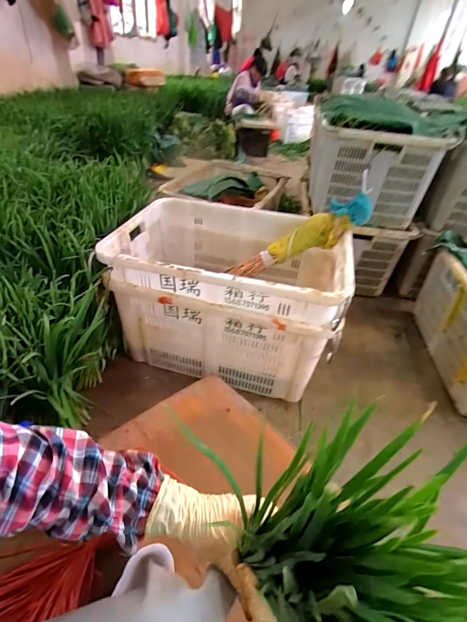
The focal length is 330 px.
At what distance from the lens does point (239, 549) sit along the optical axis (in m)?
0.357

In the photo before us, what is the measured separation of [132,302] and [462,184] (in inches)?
46.32

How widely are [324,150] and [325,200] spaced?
17.0 cm

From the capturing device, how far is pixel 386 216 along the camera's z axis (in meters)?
1.227

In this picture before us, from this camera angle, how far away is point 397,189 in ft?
3.837

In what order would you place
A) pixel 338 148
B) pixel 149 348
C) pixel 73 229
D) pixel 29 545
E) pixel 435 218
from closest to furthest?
pixel 29 545 → pixel 73 229 → pixel 149 348 → pixel 338 148 → pixel 435 218

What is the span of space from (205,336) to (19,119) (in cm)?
175.5

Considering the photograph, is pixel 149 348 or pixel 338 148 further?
pixel 338 148

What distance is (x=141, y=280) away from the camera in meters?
0.944

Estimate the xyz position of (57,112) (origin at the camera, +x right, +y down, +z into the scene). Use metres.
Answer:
(-1.017, -1.142, 1.897)

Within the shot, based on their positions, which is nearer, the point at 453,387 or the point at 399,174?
the point at 453,387

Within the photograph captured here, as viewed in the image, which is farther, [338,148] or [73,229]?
[338,148]

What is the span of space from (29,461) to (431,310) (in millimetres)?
1311

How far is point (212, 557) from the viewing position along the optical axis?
14.11 inches

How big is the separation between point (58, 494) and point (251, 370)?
688 mm

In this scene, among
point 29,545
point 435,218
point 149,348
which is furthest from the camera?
point 435,218

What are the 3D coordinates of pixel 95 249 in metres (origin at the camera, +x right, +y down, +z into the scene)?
(-0.355, -0.158, 0.841)

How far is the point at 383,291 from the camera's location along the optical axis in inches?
58.76

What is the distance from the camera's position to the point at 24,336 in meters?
0.686

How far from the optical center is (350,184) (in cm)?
118.9

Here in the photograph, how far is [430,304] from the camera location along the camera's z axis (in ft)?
4.057

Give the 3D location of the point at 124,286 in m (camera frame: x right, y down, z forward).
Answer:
(-0.287, -0.064, 0.856)

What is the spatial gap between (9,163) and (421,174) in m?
1.382
